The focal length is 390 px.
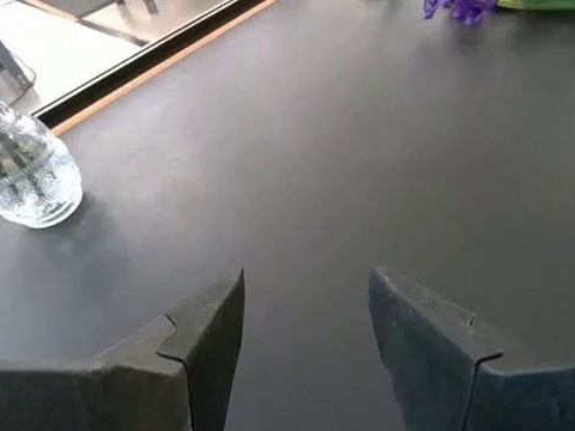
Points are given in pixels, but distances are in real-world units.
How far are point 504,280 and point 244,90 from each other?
306 mm

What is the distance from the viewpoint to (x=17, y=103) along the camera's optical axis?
2.51 m

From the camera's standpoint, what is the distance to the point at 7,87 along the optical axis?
2.71 metres

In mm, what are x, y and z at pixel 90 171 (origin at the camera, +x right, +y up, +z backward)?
(-188, 42, -364)

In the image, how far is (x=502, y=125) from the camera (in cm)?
30.7

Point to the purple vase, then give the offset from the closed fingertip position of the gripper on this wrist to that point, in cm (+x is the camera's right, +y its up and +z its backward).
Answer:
(16,174), offset (-21.0, 5.1, -17.2)

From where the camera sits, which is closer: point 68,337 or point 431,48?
point 68,337

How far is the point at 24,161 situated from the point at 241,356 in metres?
0.22

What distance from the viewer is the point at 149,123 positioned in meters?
0.40

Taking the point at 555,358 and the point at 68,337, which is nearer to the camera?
the point at 555,358

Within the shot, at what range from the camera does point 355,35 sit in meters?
0.45

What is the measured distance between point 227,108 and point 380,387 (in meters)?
0.30

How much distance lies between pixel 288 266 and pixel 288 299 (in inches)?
0.97

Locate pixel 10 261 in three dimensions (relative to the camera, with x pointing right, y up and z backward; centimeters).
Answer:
(-22.3, -3.7, -30.1)

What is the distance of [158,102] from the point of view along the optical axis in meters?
0.43

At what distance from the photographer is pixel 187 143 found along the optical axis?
0.37 metres

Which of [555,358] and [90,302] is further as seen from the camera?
[90,302]

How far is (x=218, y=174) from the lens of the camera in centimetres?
32.7
